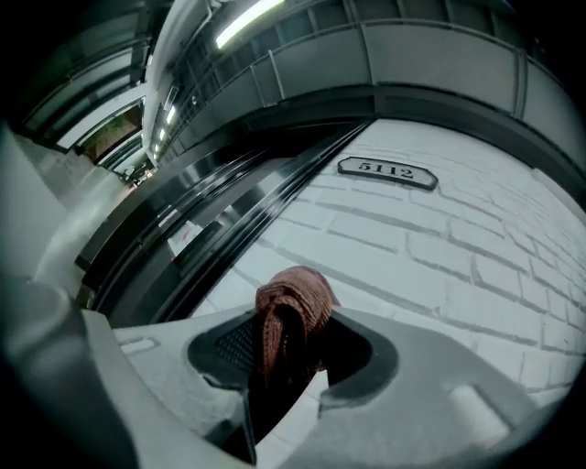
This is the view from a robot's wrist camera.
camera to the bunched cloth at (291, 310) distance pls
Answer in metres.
Looks like 0.073 metres.

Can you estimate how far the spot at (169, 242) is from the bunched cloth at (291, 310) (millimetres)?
Around 1031 millimetres.

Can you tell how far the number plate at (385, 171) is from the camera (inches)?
Around 12.0 inches.

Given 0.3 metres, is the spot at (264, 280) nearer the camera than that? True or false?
True.

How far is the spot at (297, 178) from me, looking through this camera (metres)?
The spot at (297, 178) sits about 0.325 metres away.

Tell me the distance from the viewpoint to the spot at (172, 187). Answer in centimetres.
Roughly 144.7 centimetres.

